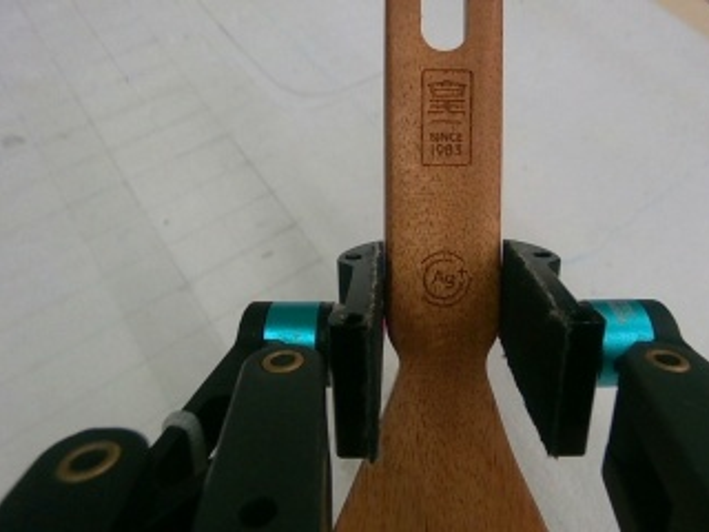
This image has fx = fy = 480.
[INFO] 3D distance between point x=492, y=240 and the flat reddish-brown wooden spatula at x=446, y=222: 0.010 meters.
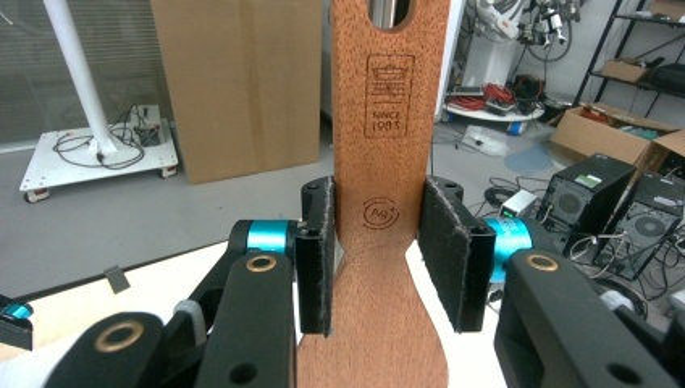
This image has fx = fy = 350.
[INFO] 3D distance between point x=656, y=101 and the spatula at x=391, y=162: 3.154 meters.
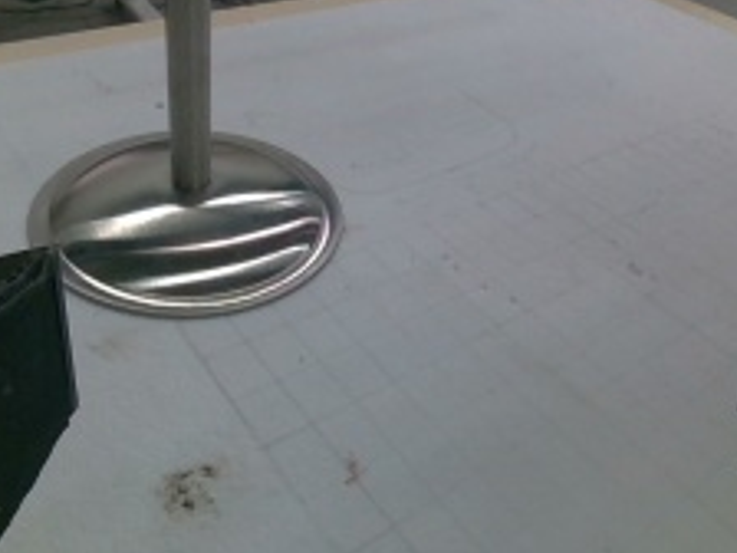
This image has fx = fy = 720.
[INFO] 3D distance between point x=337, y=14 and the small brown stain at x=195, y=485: 0.439 meters.
